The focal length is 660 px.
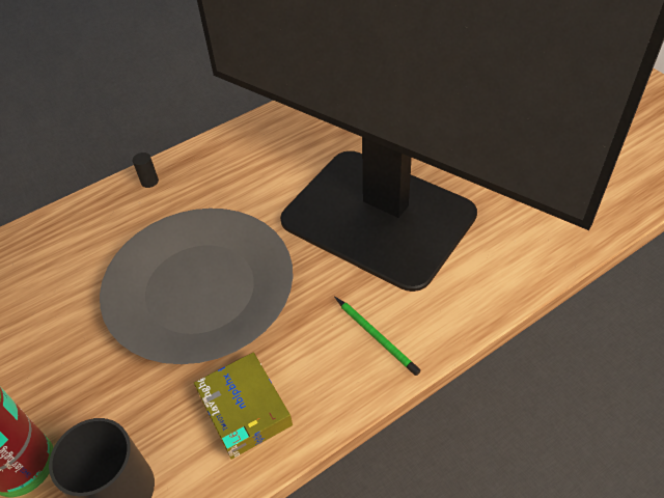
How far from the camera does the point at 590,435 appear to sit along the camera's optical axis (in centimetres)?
129.5

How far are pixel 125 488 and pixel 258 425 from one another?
138 mm

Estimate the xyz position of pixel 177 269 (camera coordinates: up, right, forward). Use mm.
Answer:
(-25, -193, 831)

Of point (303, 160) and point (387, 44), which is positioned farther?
point (303, 160)

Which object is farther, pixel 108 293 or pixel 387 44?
pixel 108 293

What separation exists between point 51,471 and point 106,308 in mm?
230

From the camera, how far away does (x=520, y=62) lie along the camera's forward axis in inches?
23.11

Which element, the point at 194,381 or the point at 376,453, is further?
the point at 376,453

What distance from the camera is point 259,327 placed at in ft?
2.47

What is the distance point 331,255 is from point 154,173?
11.12 inches

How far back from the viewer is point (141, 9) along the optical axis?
2.35 meters

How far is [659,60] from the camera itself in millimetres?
1800

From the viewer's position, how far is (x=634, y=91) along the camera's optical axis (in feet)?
1.78

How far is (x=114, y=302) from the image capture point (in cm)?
78.8

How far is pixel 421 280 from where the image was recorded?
0.80m

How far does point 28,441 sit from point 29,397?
0.362ft

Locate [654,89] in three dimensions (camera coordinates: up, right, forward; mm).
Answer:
(243, 492, 1015)
